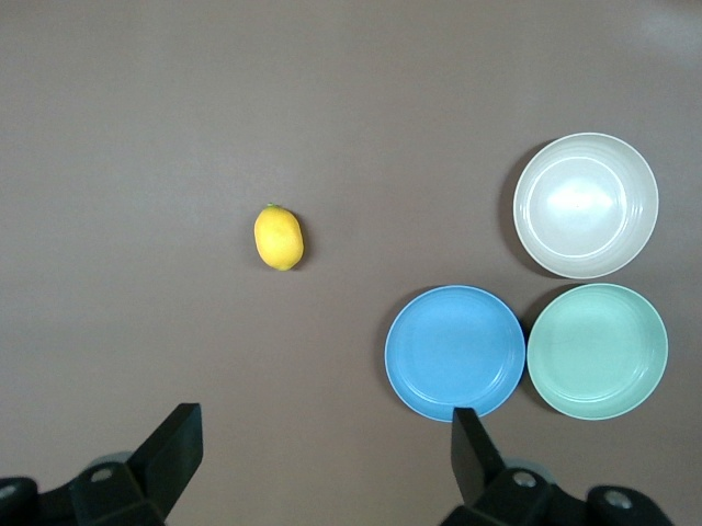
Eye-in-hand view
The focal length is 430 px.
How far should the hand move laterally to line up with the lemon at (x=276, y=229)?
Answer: left: 90 mm
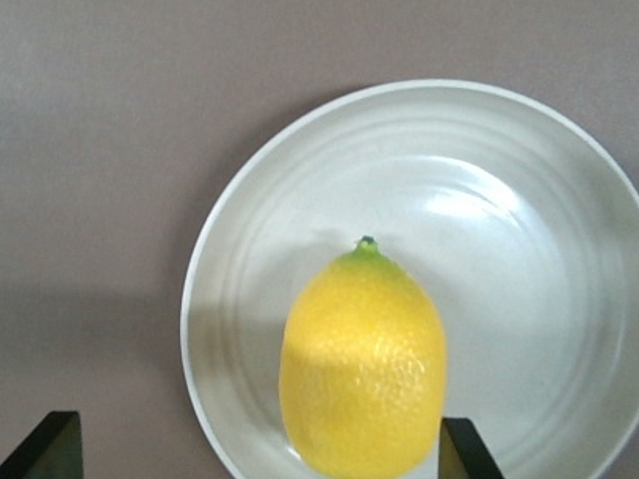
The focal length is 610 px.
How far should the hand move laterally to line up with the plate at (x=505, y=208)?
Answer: right: 95 mm
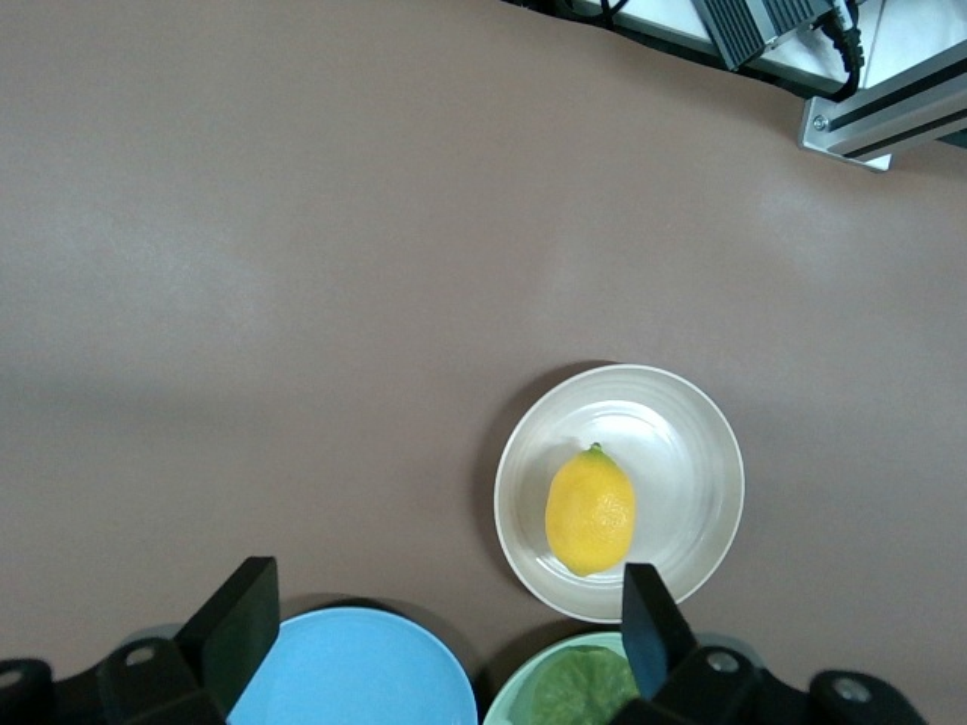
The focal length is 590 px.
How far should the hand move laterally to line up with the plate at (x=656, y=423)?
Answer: right: 140 mm
